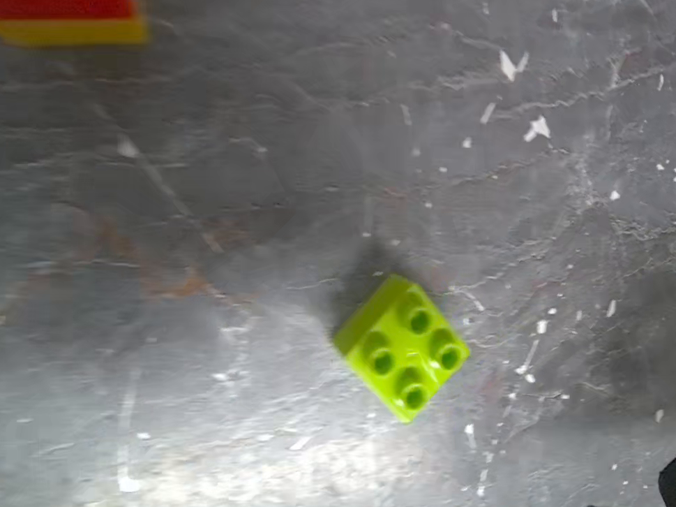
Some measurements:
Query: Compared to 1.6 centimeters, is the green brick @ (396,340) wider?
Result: Yes.
